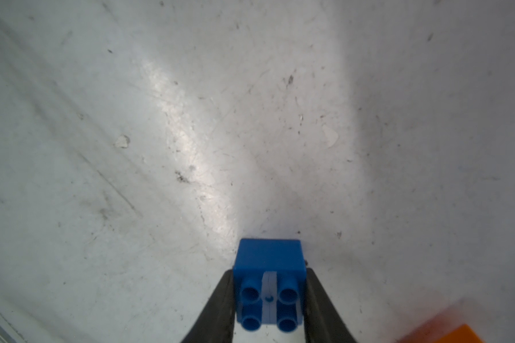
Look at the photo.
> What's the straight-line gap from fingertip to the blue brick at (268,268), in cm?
1.6 centimeters
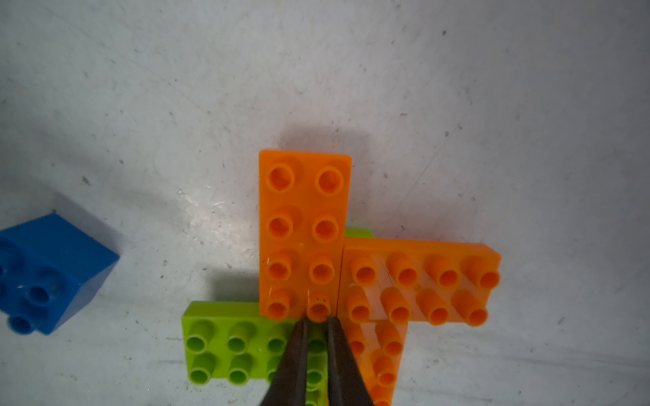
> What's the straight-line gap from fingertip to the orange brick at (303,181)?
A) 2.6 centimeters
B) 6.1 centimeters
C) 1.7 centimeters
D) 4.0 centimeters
B) 6.1 centimeters
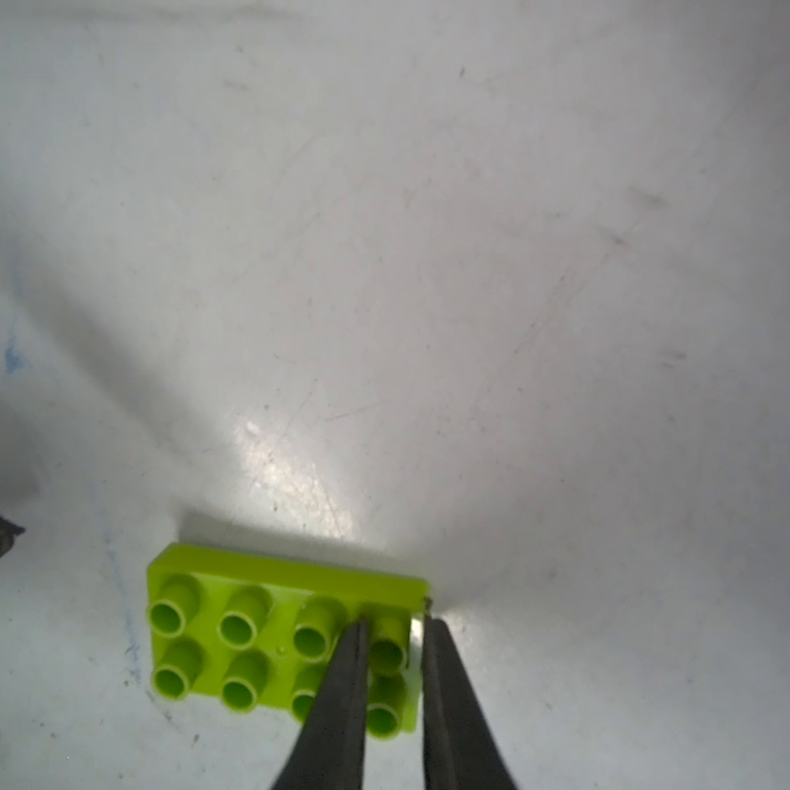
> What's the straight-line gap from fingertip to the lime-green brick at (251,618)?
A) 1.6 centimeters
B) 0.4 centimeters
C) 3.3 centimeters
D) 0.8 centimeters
C) 3.3 centimeters
